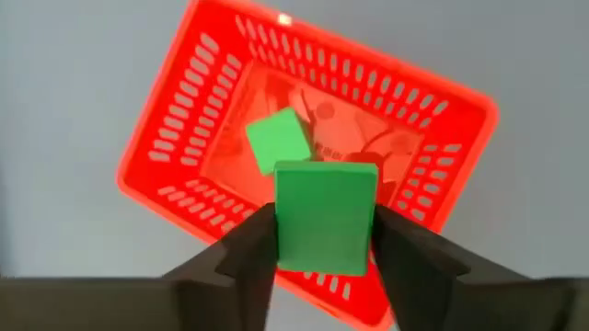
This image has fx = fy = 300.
The green block located at (325, 217) has a depth from the camera of 9.4 cm.
